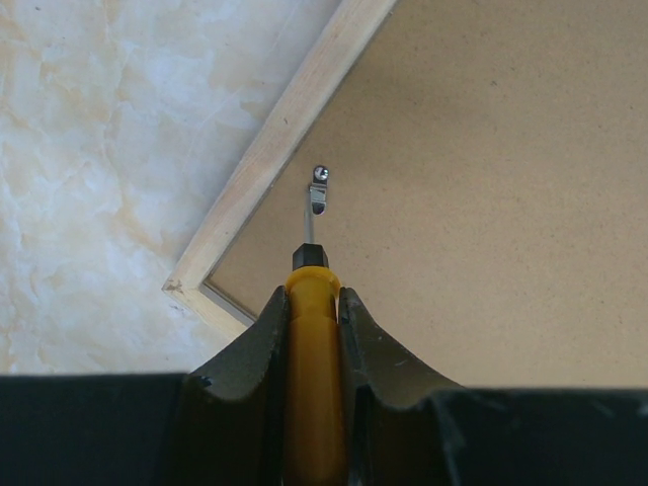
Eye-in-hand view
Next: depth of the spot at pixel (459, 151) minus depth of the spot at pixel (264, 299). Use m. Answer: -0.053 m.
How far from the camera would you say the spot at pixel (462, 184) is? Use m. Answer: 0.187 m.
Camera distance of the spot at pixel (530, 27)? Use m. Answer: 0.160 m.
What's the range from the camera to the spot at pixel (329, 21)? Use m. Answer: 0.182 m.
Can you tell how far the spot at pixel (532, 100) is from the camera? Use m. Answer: 0.169 m.
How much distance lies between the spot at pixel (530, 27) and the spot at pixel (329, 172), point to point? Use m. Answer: 0.095 m.
